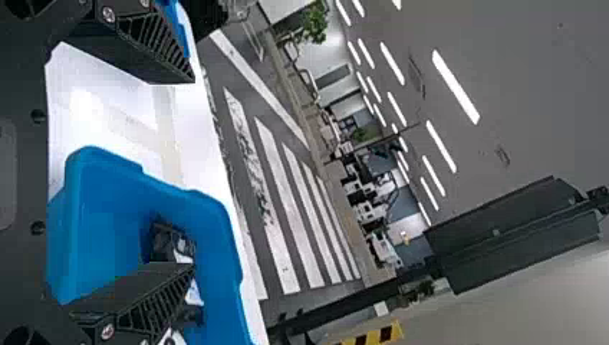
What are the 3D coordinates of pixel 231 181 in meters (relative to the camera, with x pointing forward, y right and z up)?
(2.613, -0.648, -0.090)

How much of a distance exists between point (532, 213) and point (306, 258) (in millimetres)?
2502

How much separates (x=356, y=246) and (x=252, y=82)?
14.516 feet

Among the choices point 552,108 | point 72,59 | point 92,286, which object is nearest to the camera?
point 92,286

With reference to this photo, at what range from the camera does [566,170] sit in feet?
9.770

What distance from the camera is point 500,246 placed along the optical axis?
4.733 feet

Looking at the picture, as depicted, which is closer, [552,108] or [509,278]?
[509,278]

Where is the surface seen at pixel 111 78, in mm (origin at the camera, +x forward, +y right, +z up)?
(486, -311, 146)

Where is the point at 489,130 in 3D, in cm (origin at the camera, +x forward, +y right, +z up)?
(416.3, 241.1, 55.1)

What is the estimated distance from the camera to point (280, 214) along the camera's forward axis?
3411 millimetres

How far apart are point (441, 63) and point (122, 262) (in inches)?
201.79

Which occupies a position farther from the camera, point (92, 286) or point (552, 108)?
point (552, 108)

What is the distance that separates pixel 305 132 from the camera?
7599 millimetres

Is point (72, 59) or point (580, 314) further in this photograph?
point (580, 314)

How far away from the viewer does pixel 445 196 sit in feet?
26.617

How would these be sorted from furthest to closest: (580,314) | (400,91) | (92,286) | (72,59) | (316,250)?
1. (400,91)
2. (316,250)
3. (580,314)
4. (72,59)
5. (92,286)

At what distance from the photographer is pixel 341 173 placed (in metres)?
7.374

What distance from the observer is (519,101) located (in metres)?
3.240

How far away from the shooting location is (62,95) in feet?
1.272

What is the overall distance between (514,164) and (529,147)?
22.33 inches

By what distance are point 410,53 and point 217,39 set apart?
3.534 metres

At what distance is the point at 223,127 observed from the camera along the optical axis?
295.9cm

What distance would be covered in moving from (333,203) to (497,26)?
4.982 meters
